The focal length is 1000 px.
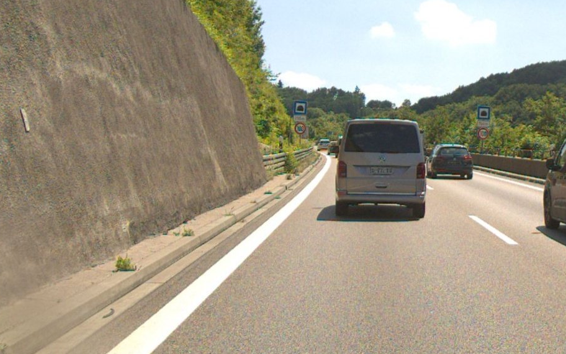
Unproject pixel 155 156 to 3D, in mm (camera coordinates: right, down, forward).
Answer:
(-1962, -307, 15867)

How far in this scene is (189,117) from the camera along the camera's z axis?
65.6 ft

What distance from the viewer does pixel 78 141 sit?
1184cm

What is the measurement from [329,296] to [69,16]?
17.3 ft

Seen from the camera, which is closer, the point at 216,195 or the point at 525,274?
the point at 525,274

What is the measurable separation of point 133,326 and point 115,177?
506 cm

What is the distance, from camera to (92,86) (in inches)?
516

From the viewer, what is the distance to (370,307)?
9.16 metres

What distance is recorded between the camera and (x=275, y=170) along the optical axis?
118ft

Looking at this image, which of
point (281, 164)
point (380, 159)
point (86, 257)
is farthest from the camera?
point (281, 164)

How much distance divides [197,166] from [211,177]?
4.71 ft

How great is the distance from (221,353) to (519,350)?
218 centimetres

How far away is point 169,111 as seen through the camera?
1799 centimetres

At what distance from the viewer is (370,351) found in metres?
7.27

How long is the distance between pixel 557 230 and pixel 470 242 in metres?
3.35

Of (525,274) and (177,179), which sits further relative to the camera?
(177,179)

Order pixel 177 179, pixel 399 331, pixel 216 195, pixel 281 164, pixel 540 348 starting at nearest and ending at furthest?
1. pixel 540 348
2. pixel 399 331
3. pixel 177 179
4. pixel 216 195
5. pixel 281 164

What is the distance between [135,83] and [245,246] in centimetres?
324

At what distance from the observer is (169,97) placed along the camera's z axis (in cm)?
1830

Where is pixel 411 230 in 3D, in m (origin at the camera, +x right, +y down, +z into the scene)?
(2.19, 0.88, 17.05)

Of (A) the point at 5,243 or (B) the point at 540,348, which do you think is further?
(A) the point at 5,243

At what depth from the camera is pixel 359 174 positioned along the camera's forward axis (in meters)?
19.5

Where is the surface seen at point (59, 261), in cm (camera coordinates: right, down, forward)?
(-216, 78, 1013)
